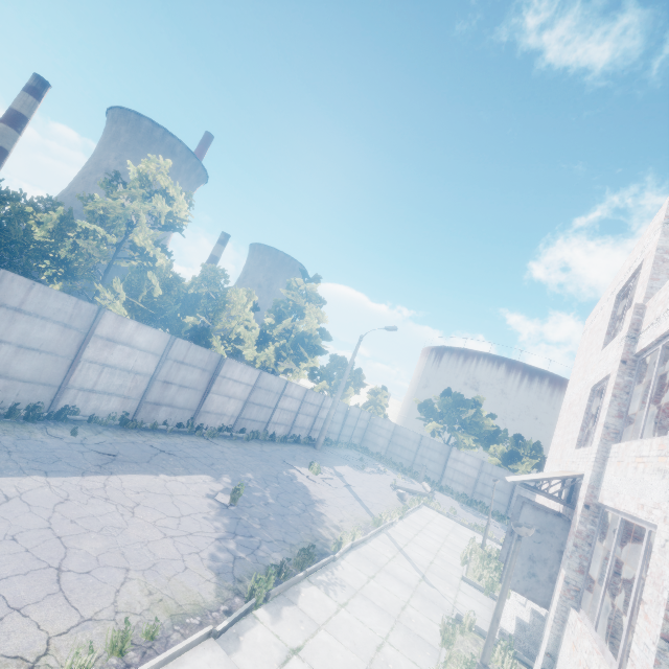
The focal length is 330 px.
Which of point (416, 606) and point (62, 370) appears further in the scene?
point (62, 370)

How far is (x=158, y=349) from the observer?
13.5m

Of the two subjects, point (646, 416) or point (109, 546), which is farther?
point (646, 416)

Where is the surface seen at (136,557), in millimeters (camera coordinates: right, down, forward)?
(-3595, 4050, 6070)

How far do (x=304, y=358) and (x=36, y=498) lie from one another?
16.4 m

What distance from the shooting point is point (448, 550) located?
13805 millimetres

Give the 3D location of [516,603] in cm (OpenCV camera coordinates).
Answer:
(520, 768, 954)

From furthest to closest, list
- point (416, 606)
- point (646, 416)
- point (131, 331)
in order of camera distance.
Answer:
point (131, 331) → point (416, 606) → point (646, 416)

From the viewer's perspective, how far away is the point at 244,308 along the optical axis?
958 inches

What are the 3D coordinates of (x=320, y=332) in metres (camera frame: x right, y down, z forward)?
(-1.05, -0.12, 24.86)

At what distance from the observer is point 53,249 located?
11656mm

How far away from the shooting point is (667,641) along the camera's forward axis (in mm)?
3502

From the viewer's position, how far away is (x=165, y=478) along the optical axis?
970 centimetres

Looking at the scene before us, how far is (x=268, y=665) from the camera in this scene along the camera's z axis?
4992 mm

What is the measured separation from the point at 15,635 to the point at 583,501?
33.1 ft

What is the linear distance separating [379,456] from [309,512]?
22721 millimetres

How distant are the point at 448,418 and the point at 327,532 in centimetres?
2677

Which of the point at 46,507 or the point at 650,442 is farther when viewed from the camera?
the point at 46,507

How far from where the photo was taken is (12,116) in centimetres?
6266

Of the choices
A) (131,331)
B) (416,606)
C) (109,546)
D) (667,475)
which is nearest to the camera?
(667,475)

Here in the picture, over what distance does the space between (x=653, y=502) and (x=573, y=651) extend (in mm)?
3590

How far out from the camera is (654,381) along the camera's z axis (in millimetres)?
6672

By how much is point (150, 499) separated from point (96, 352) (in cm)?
603
